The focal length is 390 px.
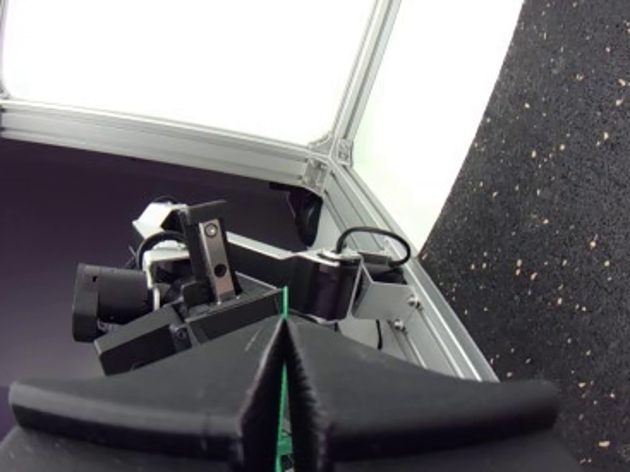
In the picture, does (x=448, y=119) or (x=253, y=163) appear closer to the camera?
(x=448, y=119)

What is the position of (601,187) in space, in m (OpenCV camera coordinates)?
(0.238, -0.037, 0.258)

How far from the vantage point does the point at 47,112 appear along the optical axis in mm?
595

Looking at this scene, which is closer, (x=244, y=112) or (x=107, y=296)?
(x=107, y=296)

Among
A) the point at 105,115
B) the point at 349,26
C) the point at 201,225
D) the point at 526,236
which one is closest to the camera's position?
the point at 201,225

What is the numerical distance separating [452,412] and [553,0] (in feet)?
1.423

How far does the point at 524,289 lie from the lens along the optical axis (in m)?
0.328

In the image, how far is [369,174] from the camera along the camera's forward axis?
2.254 feet

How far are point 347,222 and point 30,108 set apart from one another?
648 millimetres

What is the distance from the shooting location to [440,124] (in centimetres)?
50.5

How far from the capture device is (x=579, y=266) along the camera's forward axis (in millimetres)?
273

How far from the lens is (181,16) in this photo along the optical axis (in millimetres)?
599

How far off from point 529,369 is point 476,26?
417 mm

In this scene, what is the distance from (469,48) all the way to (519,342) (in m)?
0.367

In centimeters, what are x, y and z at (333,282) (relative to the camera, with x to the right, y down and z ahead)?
(1.9, 4.7, 39.3)

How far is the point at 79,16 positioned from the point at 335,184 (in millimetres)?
595

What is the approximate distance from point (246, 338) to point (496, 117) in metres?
0.401

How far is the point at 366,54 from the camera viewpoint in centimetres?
68.8

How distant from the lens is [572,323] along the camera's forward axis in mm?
270

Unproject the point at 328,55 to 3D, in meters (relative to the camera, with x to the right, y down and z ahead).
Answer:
(0.031, -0.351, 0.705)

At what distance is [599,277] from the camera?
252mm

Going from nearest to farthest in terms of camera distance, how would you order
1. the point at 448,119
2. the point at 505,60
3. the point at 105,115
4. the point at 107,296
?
the point at 107,296, the point at 505,60, the point at 448,119, the point at 105,115

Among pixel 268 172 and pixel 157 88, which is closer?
pixel 157 88
